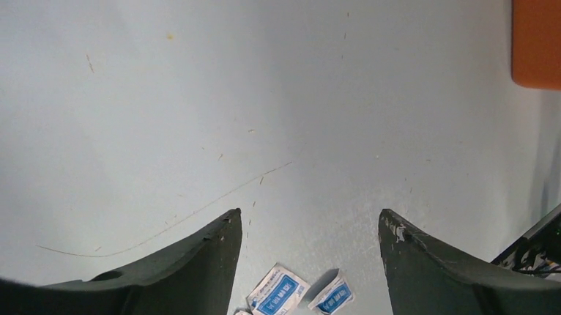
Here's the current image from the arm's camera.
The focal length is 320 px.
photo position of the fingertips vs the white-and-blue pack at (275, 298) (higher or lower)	higher
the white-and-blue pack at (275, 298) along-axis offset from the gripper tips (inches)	0.7
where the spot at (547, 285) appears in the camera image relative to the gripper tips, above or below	below
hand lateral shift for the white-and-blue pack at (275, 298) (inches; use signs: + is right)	-1.3
